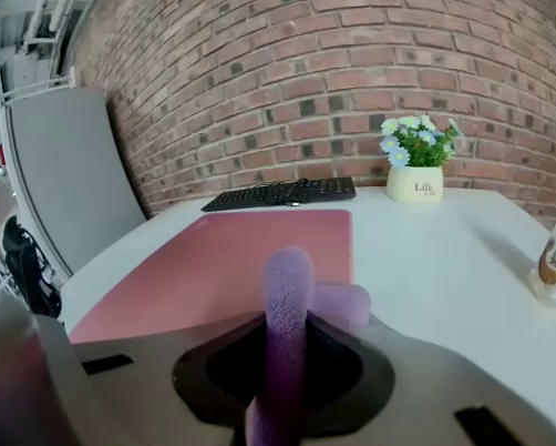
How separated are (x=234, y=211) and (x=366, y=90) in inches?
18.69

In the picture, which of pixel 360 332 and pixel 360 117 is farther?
pixel 360 117

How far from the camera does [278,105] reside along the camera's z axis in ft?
1.394

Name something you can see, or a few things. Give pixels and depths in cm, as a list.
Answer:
- purple cloth (286, 321): 8.6 cm

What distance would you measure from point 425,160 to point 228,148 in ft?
1.839

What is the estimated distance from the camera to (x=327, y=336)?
70mm

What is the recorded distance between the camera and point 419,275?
0.487ft

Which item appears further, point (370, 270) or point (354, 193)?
point (354, 193)

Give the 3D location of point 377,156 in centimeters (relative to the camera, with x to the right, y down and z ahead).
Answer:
(27.0, -18.4, 40.1)

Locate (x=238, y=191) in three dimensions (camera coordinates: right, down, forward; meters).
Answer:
(-0.132, -0.106, 0.552)

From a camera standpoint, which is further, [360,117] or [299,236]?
[360,117]

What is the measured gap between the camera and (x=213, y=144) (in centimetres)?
55.6

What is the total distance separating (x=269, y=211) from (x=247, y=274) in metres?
0.204

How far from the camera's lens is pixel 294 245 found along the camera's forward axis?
0.837 ft

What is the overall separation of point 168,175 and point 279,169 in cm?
55.4

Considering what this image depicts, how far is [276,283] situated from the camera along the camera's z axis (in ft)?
0.313

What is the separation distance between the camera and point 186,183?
2.269 ft

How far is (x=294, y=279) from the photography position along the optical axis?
0.095 metres
